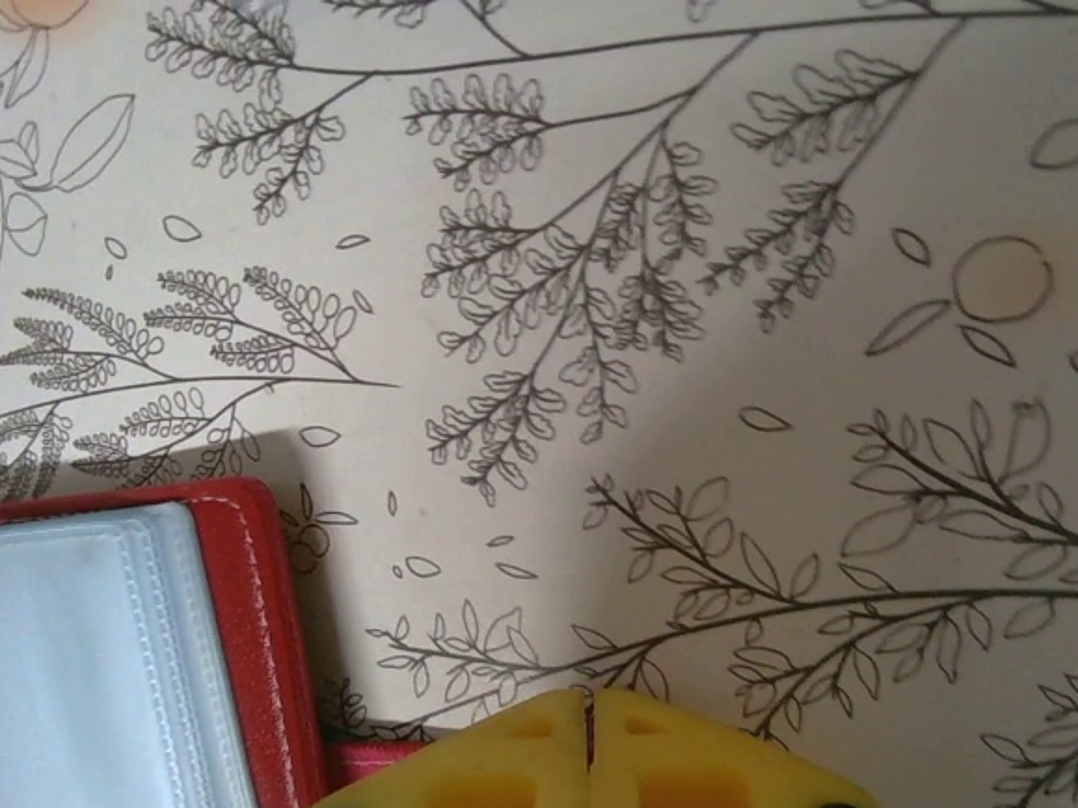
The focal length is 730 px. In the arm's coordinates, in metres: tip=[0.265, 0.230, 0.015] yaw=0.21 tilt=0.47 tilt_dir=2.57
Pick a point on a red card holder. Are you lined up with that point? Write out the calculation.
Red card holder: pixel (235, 516)
Where the gripper would land: (594, 714)
Offset right in the picture ≈ -0.047 m
Offset up in the picture ≈ 0.026 m
Picture right, in the arm's axes = (cos(yaw), sin(yaw)) = (cos(0.21), sin(0.21)) = (0.978, 0.208)
Picture up, in the arm's axes = (-sin(yaw), cos(yaw)) = (-0.208, 0.978)
Move = offset right × picture right + offset up × picture up = -0.047 × (0.978, 0.208) + 0.026 × (-0.208, 0.978) = (-0.051, 0.016) m
Goal = tip + move = (0.265, 0.230) + (-0.051, 0.016) = (0.214, 0.246) m
Distance to move = √((-0.051)² + 0.016²) = 0.053 m
Lined up (within 0.02 m)? 0.053 ≥ 0.02, so no
